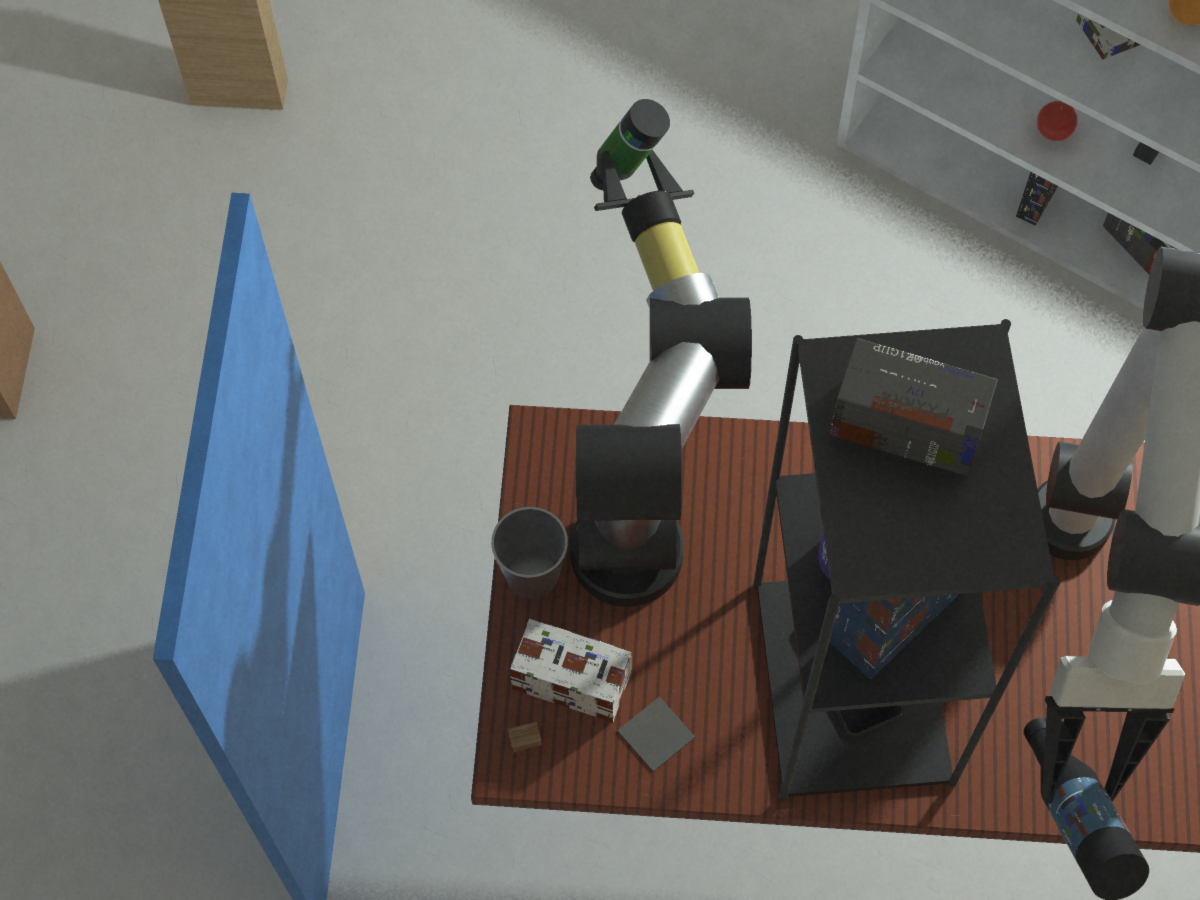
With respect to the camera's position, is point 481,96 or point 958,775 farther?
point 481,96

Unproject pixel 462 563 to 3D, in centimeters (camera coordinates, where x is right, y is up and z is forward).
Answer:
(-21.8, -18.0, 335.5)

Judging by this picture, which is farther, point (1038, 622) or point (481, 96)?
point (481, 96)

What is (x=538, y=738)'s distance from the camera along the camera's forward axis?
2464 mm

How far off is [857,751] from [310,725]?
0.81 metres

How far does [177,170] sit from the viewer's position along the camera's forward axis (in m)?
3.67

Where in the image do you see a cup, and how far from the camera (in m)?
[530,550], 2.575 m

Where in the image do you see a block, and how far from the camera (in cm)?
(524, 737), 246.4 cm

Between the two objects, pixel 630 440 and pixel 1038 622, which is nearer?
pixel 1038 622

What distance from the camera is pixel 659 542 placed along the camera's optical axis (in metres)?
2.45

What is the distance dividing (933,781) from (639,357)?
1237 mm

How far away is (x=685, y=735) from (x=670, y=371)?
440mm

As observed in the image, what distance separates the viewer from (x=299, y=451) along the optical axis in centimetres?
267.3

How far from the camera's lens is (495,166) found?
12.051 ft

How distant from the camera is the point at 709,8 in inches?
150.20

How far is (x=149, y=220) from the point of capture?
142.92 inches

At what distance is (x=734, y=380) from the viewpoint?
2.41 meters

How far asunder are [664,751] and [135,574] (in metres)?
1.21

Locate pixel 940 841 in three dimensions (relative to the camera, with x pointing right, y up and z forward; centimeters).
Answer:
(50.9, -58.5, 315.9)
